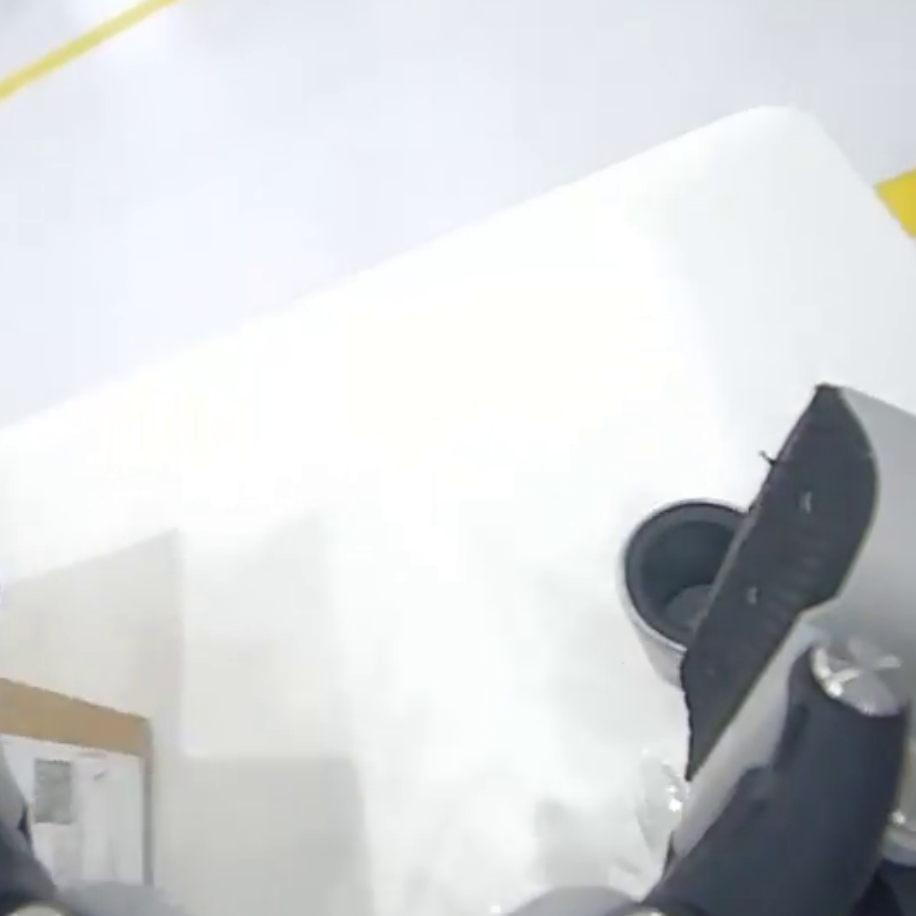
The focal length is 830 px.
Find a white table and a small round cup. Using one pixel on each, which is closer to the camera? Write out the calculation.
White table: pixel (421, 344), depth ≈ 42.8 cm
Small round cup: pixel (673, 573), depth ≈ 26.1 cm
Depths: 26.1 < 42.8
Closer to the camera: small round cup
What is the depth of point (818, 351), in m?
0.34
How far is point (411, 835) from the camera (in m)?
0.32
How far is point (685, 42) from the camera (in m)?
1.38
